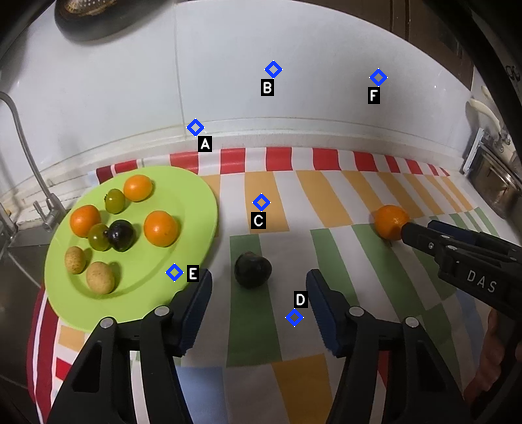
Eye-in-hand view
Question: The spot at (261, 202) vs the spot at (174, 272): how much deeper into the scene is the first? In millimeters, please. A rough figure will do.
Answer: 80 millimetres.

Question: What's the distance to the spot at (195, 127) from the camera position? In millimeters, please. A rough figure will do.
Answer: 252 millimetres.

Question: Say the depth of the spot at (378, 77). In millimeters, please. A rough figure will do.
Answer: 214 millimetres.

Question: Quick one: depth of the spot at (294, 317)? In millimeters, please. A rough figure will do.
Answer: 134 millimetres.

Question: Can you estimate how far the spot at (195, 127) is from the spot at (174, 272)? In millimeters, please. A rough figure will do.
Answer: 206 millimetres.

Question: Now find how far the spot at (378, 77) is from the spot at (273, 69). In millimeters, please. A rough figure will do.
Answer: 175 millimetres.

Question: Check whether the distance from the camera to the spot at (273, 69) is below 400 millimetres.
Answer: Yes.

